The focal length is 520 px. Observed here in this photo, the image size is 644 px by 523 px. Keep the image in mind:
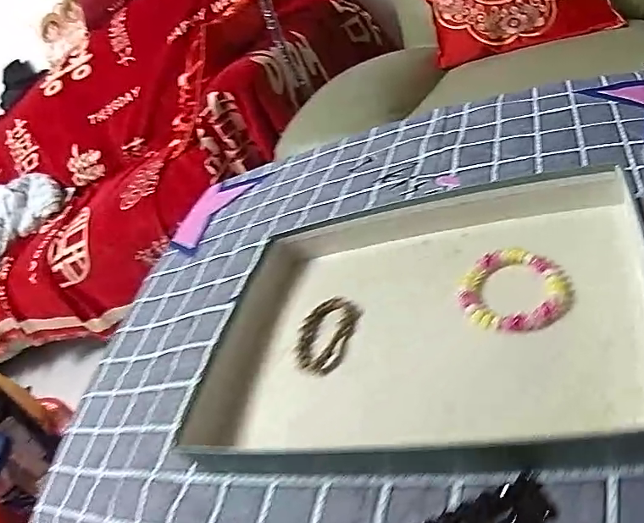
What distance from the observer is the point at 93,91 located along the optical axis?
1870mm

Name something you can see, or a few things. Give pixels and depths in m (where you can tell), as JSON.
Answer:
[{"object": "brown braided bracelet", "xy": [327, 336]}, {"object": "cream tray", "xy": [421, 455], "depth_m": 0.232}, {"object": "pink-yellow bead bracelet", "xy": [513, 301]}]

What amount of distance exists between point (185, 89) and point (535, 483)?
126.6 cm

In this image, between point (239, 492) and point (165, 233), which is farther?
point (165, 233)

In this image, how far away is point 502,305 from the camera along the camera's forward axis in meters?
0.309

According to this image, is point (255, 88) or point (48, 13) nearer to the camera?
point (255, 88)

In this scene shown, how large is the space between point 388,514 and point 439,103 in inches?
31.53

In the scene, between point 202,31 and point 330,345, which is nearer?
point 330,345

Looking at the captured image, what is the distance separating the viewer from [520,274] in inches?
12.68

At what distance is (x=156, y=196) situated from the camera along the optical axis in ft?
4.377

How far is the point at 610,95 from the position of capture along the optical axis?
46.0 cm

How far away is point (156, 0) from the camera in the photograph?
1621mm

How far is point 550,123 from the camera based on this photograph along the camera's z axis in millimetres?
462

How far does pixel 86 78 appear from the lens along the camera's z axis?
186.2 cm

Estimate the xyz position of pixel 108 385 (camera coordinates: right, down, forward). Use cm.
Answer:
(-22.2, 11.4, 49.2)

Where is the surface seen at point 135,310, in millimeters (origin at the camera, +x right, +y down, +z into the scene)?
(-219, 47, 581)

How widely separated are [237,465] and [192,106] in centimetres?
113.2

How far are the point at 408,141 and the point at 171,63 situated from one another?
140.9 centimetres
